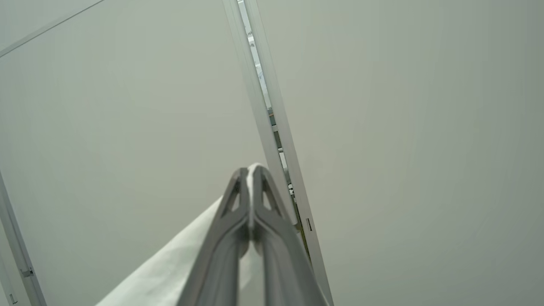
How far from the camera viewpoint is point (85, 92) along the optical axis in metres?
0.779

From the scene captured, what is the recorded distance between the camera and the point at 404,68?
2.121 ft

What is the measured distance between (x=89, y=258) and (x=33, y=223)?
264mm

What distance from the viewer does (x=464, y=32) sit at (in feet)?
2.026

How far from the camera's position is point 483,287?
0.675 meters

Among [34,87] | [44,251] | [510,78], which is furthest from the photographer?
[44,251]

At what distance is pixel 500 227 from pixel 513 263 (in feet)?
0.303

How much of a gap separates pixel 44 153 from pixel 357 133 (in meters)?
0.980

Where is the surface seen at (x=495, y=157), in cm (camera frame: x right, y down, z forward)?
(48.2, 1.0, 63.5)

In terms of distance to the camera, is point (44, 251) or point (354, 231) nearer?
point (354, 231)

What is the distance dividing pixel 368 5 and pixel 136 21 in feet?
1.969

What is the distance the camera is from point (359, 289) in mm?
730

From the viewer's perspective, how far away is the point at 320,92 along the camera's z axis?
685mm

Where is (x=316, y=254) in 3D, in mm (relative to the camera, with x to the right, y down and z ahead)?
(117, 269, 740)

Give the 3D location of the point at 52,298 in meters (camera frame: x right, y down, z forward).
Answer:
(-0.824, 0.550, 0.923)

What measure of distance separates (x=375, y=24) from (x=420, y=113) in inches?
8.80

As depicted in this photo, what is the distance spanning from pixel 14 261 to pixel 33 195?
25.7 cm

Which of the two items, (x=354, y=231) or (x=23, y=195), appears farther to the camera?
(x=23, y=195)

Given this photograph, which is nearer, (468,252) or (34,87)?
(468,252)

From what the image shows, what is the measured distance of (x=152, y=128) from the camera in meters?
0.762

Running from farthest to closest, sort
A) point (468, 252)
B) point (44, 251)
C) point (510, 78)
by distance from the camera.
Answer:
point (44, 251), point (468, 252), point (510, 78)

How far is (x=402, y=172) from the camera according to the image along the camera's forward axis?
2.212 ft

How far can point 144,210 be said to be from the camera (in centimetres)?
80.4
